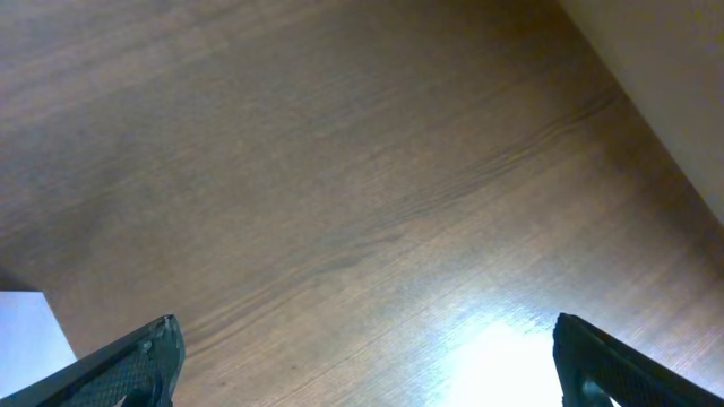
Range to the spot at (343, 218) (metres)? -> 0.379 metres
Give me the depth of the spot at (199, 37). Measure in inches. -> 15.9 inches
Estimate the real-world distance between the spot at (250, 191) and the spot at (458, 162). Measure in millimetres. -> 230 millimetres
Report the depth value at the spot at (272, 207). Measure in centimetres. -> 37.0 centimetres
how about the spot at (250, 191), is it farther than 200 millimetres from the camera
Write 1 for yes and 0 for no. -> 1
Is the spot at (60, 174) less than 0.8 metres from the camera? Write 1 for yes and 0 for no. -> 1
